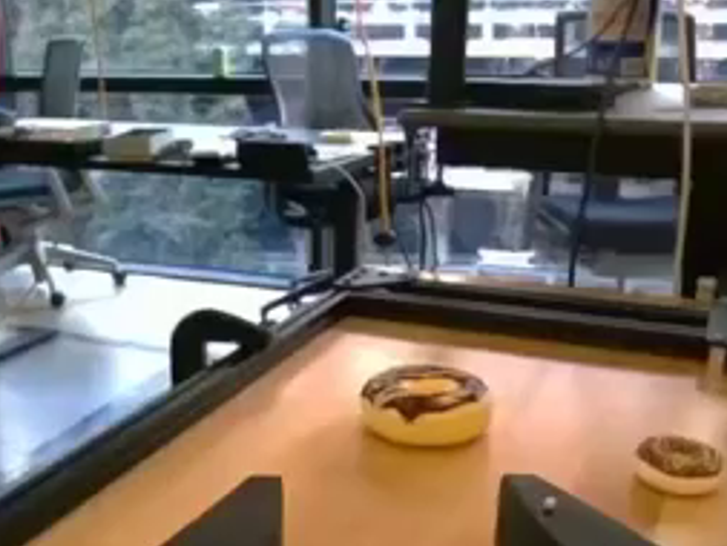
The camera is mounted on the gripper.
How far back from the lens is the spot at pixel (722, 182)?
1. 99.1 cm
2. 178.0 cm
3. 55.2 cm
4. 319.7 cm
1. 99.1 cm
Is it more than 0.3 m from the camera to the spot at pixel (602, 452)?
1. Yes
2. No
1. Yes
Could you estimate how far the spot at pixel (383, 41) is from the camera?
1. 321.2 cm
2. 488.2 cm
1. 321.2 cm
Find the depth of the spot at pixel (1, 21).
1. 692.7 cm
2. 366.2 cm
2. 366.2 cm
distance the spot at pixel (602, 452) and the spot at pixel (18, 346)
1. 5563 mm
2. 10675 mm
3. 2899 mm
3. 2899 mm
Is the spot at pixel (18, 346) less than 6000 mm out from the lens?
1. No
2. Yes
2. Yes
